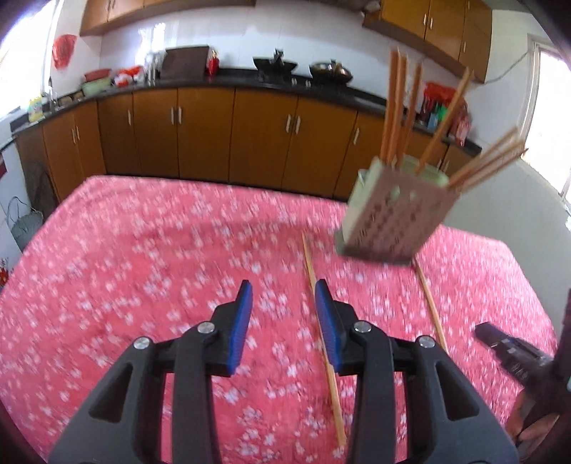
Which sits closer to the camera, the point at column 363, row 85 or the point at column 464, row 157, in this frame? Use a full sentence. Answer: Between the point at column 363, row 85 and the point at column 464, row 157, the one more in the foreground is the point at column 464, row 157.
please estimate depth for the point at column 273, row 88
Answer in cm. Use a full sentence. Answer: Measured from the camera, the point at column 273, row 88 is 109 centimetres away.
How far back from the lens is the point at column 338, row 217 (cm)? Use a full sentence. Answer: The point at column 338, row 217 sits 37 centimetres from the camera.
